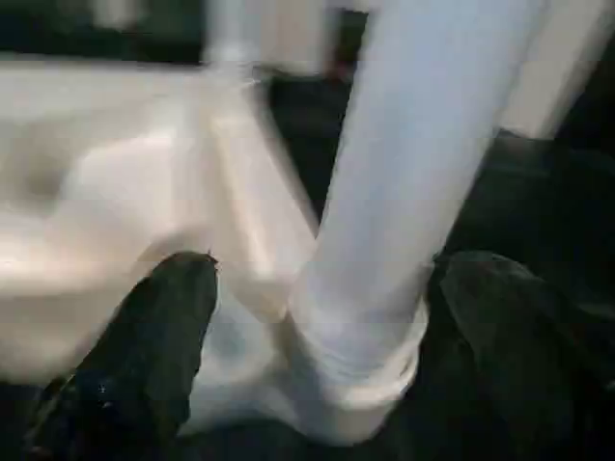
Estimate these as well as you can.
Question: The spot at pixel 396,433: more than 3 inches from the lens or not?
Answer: Yep

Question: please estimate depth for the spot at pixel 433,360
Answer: 186 millimetres

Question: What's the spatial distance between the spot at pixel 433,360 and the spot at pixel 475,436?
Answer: 37 millimetres

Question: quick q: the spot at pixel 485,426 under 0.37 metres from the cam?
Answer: Yep

